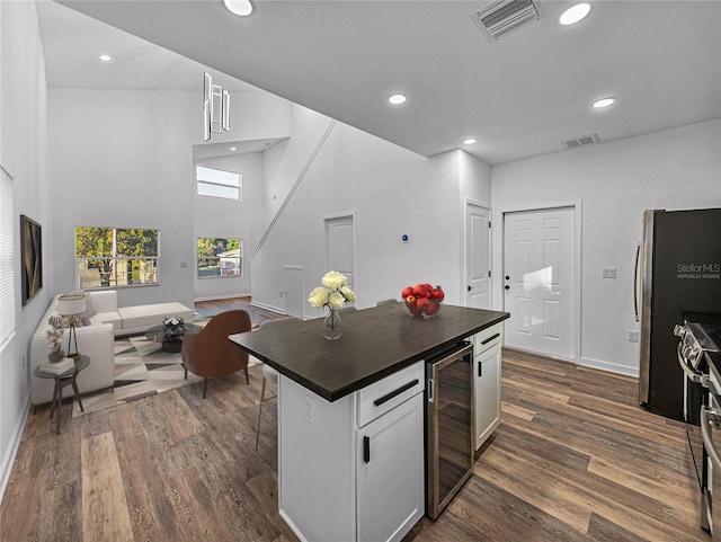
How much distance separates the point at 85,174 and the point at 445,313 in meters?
6.90

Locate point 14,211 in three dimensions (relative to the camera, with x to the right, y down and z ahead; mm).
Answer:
(-2707, -467, 2477)

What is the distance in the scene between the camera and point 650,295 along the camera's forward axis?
277 cm

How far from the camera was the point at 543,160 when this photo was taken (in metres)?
4.06

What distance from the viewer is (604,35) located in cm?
186

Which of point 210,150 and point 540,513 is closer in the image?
point 540,513

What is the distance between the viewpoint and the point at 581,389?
3217 millimetres

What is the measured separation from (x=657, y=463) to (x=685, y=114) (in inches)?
119

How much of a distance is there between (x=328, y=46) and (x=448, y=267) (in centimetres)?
276

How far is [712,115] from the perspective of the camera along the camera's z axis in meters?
2.95

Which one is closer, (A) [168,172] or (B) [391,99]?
(B) [391,99]

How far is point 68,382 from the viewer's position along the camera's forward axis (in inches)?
105

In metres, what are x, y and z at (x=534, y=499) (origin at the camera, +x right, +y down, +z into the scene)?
(0.99, 1.30, 1.80)

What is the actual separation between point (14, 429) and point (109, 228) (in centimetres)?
489

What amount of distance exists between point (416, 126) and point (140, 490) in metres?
3.58

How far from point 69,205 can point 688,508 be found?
8391 mm

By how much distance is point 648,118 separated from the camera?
303 cm

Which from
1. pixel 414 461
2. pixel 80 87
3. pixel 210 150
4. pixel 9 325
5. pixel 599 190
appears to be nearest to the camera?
pixel 414 461

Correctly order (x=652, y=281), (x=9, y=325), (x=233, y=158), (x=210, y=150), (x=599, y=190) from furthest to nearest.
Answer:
(x=233, y=158) → (x=210, y=150) → (x=599, y=190) → (x=652, y=281) → (x=9, y=325)

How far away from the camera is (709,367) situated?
1.49 metres

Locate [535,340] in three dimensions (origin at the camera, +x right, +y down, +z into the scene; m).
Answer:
(2.36, 0.94, 4.27)

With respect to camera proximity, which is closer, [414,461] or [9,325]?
[414,461]

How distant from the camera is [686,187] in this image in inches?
125
